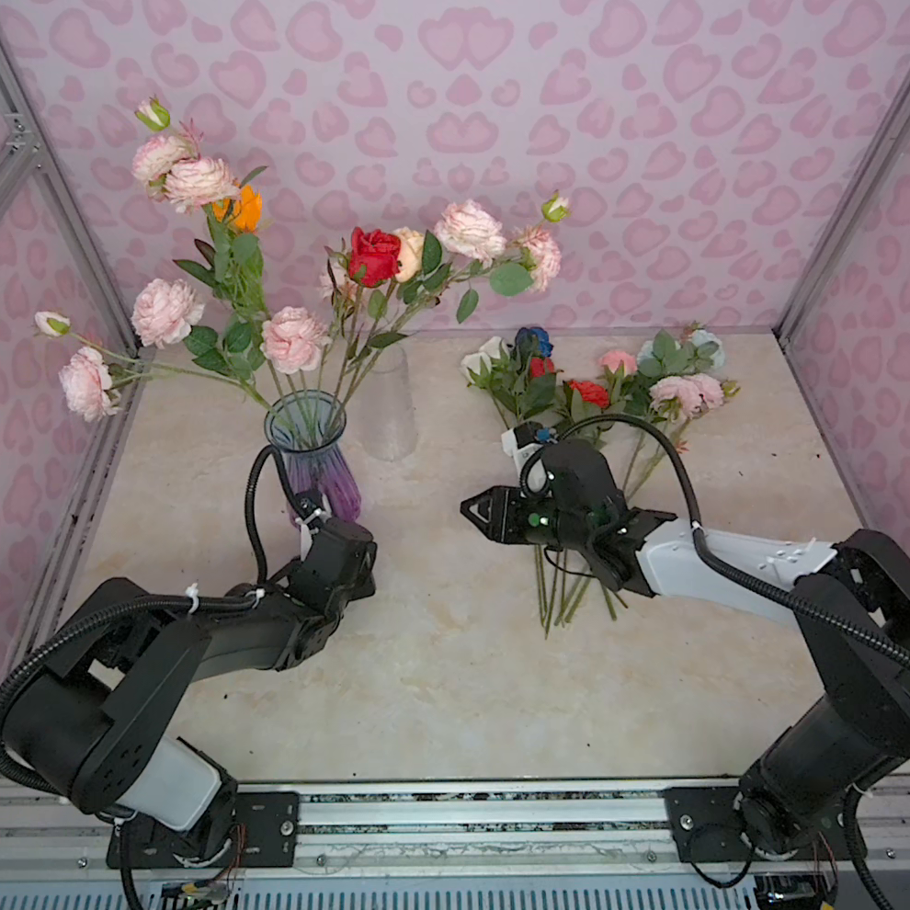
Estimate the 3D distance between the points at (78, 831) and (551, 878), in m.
0.517
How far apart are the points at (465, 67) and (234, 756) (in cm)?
91.4
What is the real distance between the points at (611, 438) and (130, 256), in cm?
83.7
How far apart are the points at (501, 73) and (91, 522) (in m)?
0.867
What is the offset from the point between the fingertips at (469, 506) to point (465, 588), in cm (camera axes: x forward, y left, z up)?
3.2, 0.3, -11.6
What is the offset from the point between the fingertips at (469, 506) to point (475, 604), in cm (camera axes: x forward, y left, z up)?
2.1, -1.0, -13.4
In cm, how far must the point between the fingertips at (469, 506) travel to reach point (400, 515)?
14.5
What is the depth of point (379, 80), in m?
0.938
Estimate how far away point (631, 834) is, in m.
0.750
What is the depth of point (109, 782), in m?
0.445
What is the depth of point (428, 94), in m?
0.951
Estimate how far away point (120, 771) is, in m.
0.452
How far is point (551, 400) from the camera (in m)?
1.110
